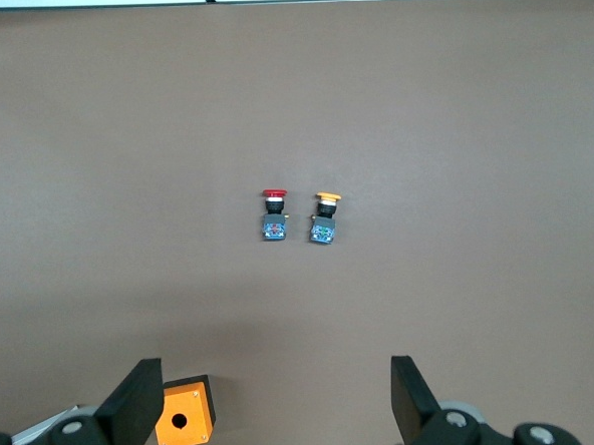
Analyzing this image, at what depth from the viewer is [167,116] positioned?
2.055ft

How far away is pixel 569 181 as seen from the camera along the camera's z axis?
2.084 ft

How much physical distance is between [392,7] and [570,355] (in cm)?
64.8

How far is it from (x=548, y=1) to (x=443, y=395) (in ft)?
2.22

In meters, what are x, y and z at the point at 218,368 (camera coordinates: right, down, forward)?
(-0.126, 0.235, 0.623)

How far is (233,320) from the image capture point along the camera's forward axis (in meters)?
0.62

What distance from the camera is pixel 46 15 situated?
2.055ft

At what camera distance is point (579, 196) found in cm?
63.5

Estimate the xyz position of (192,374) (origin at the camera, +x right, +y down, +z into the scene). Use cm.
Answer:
(-16.8, 24.4, 62.2)

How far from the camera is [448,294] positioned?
630mm

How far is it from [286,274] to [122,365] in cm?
29.9

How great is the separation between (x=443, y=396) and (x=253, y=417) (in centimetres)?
31.3

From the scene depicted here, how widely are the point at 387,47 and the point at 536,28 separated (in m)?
0.25

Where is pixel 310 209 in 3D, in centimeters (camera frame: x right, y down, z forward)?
(2.2, -2.0, 62.8)

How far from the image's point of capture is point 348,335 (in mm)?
627

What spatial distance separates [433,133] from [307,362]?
0.43 metres

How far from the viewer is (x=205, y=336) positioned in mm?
624

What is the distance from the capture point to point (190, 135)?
626mm
